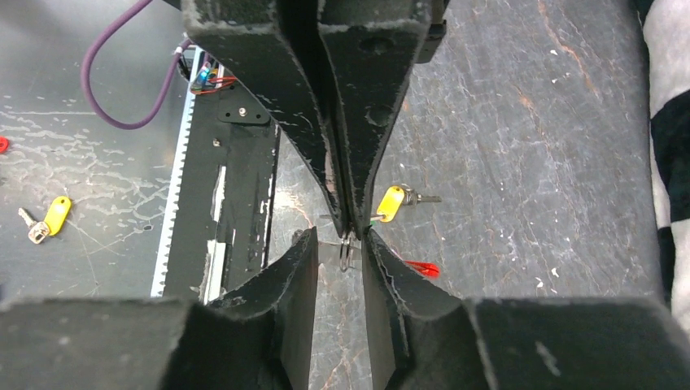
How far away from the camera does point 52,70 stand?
475mm

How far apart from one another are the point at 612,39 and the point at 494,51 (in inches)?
7.07

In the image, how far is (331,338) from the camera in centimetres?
40.2

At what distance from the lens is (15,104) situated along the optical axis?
46.1 centimetres

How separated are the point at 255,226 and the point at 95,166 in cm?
22.1

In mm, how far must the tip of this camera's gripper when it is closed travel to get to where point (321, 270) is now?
282

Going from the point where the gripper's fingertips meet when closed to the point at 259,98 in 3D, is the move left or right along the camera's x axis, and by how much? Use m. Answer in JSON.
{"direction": "left", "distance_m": 0.022}

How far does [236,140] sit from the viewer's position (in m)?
0.456

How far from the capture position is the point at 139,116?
46.1 centimetres

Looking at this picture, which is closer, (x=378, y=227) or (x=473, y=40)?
(x=378, y=227)

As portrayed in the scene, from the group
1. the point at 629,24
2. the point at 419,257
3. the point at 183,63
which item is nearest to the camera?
the point at 419,257

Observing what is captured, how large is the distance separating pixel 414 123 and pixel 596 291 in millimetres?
303

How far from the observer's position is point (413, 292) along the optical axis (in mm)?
81

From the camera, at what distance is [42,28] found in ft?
1.608

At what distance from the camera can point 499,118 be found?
0.476 metres

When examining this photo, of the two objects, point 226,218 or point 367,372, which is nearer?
point 367,372

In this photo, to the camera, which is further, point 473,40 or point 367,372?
point 473,40

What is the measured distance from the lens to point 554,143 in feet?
1.538

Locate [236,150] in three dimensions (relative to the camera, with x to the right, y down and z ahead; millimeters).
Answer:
(-138, -59, 452)

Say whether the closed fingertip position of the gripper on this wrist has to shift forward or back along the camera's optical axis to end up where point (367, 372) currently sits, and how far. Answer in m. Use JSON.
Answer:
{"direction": "forward", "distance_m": 0.245}

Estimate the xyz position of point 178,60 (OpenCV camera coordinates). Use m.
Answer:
(-0.226, -0.186, 0.480)

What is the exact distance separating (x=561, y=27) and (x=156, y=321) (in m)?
0.646

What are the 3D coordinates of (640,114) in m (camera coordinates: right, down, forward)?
(0.412, -0.114, 0.482)

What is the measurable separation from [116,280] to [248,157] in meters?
0.212

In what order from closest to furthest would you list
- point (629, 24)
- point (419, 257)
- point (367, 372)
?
point (367, 372) < point (419, 257) < point (629, 24)

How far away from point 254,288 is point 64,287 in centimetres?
44.9

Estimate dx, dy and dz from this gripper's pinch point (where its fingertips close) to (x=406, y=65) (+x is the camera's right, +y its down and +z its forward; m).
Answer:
(0.016, -0.046, -0.071)
